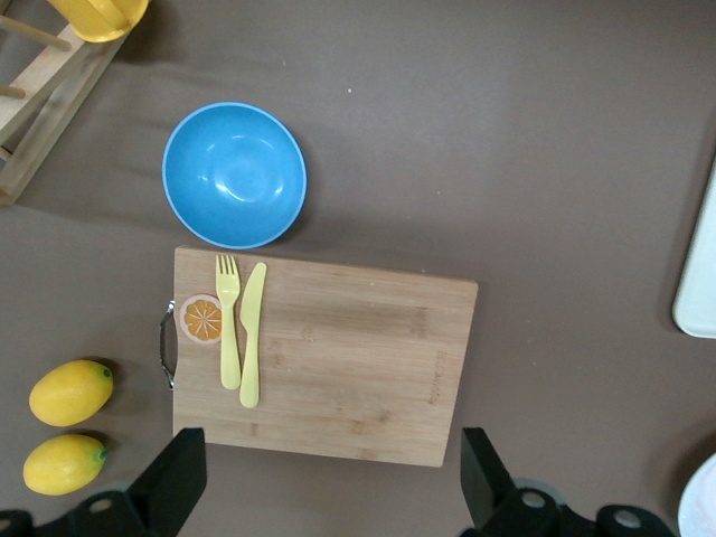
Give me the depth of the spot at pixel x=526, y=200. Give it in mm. 461 mm
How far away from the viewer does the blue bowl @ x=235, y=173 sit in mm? 441 mm
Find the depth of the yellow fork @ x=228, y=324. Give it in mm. 475 mm
